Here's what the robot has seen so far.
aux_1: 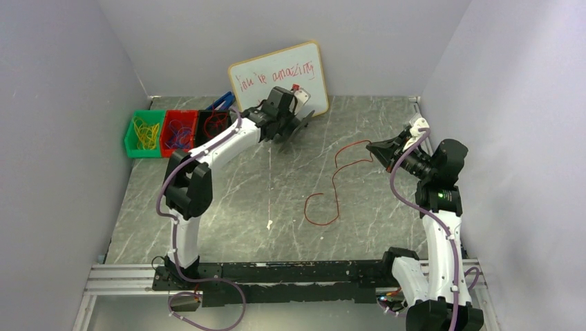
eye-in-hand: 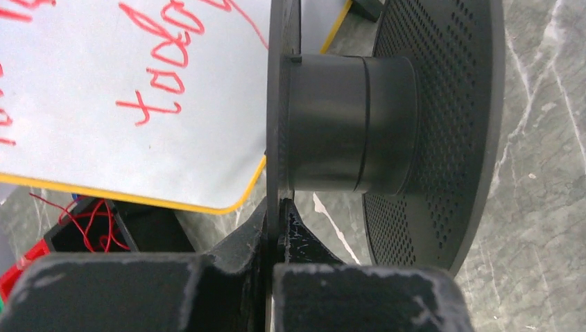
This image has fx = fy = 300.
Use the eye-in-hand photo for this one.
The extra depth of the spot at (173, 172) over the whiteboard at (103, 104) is 5 centimeters.
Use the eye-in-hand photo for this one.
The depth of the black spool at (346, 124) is 14 centimeters.
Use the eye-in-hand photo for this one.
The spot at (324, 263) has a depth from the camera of 7 centimeters.
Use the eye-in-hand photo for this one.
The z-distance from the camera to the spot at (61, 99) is 20 centimeters.
